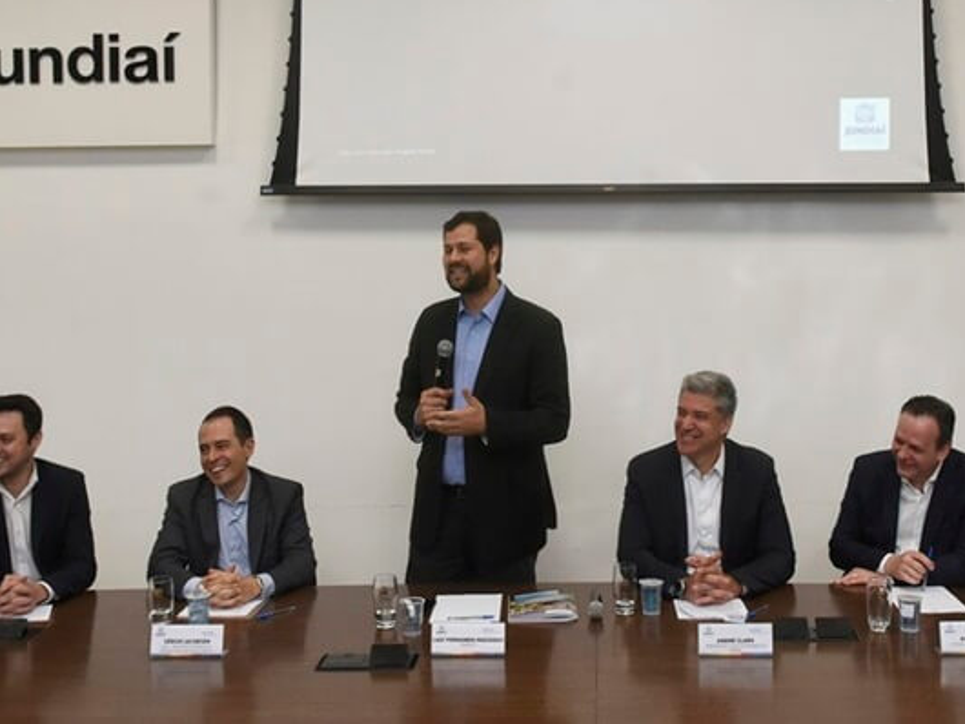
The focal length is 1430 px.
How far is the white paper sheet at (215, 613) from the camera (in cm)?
350.8
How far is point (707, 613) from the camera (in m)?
3.496
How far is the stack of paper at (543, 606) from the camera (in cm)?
350.2
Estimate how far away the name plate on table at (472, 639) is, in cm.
313.9
